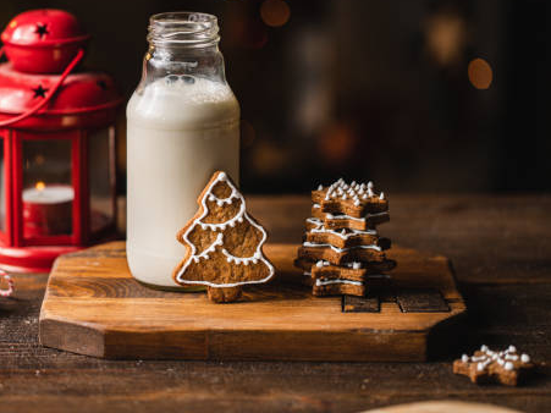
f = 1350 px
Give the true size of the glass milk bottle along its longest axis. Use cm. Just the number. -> 19.3
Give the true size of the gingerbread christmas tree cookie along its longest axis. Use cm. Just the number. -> 9.0
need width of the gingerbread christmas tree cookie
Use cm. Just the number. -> 5.8
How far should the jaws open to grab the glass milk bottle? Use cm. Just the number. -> 7.8
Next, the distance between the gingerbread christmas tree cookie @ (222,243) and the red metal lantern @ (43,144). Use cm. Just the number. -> 20.3
